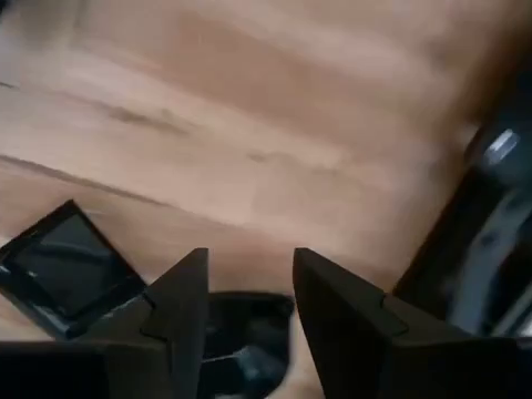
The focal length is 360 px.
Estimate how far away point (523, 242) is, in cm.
18.0
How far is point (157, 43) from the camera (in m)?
0.156
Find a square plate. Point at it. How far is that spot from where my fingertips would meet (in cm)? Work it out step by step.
Where the fingertips would meet: pixel (257, 261), depth ≈ 10.9 cm
Square plate: pixel (65, 266), depth ≈ 18.5 cm
Ahead = object depth − fingertip depth = 18.5 − 10.9 = 7.6 cm
Right of the fingertips ≈ -9.1 cm
Down from the fingertips ≈ 1.6 cm
Total distance = √(ahead² + right² + down²) = √(7.6² + (-9.1)² + 1.6²) = 12.0 cm
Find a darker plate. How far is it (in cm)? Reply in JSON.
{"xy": [242, 326], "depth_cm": 20.9}
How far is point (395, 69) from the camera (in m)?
0.166
